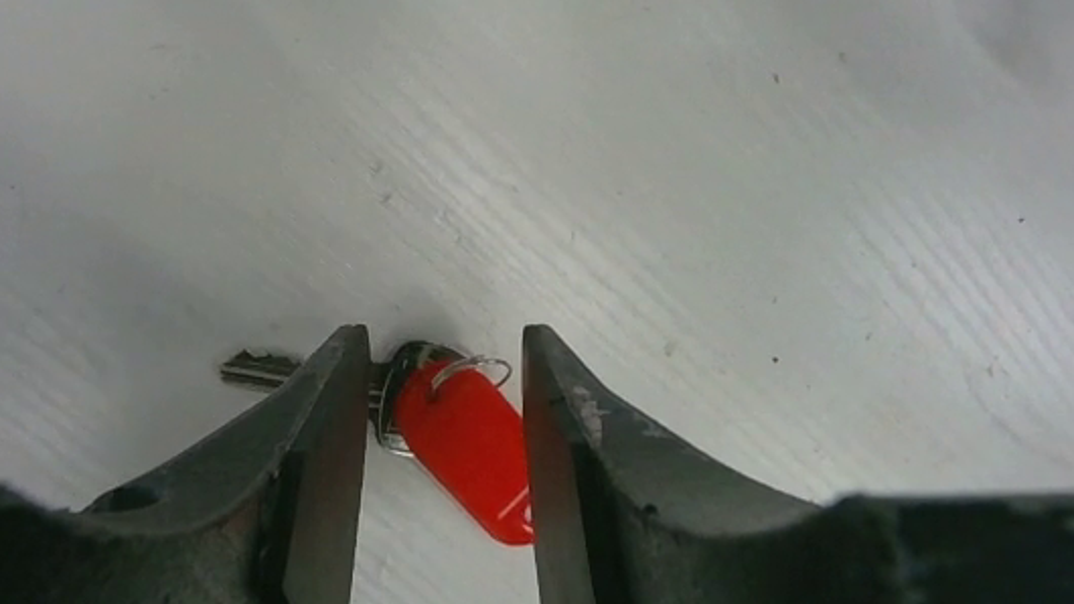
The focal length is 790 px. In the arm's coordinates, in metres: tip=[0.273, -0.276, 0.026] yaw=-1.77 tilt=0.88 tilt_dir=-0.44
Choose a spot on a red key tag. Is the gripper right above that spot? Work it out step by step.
Red key tag: pixel (456, 422)
Going straight down, the gripper lands at: (418, 326)
Offset right in the image ≈ 0.006 m
Offset up in the image ≈ -0.019 m
Image right, in the arm's axes = (cos(yaw), sin(yaw)) = (cos(-1.77), sin(-1.77)) = (-0.198, -0.980)
Image up, in the arm's axes = (-sin(yaw), cos(yaw)) = (0.980, -0.198)
Move = offset right × image right + offset up × image up = 0.006 × (-0.198, -0.980) + (-0.019) × (0.980, -0.198) = (-0.020, -0.002) m
New position = tip + move = (0.273, -0.276) + (-0.020, -0.002) = (0.253, -0.278) m
Length of the move = √((-0.020)² + (-0.002)²) = 0.02010 m
Lined up (within 0.02 m)? 0.02010 ≥ 0.02, so no
